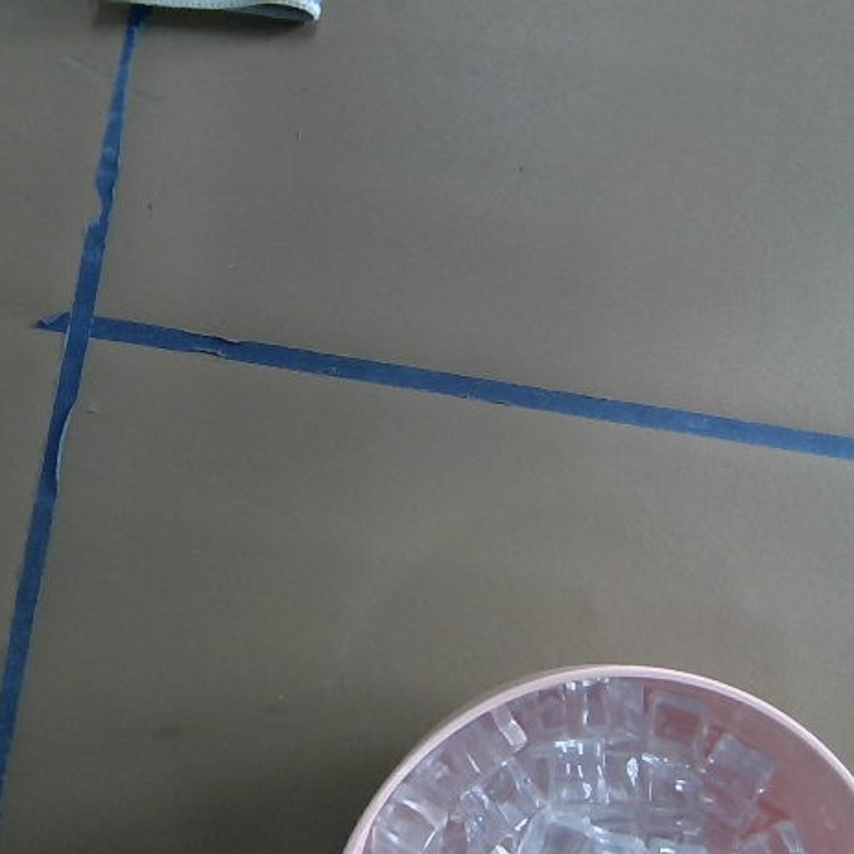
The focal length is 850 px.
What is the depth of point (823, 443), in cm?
39.3
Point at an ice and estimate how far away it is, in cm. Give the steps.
Position in the image: (736, 773)
Edges: (712, 816), (754, 751)
Size in pixels = sqrt((754 - 712)**2 + (816 - 751)**2) = 77 px
True size ~ 3.0 cm
Distance from the camera = focal length * true size / size in pixels = 850 * 3.0 / 77 = 33.1 cm
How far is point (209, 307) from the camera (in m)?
0.386
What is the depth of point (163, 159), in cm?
38.8
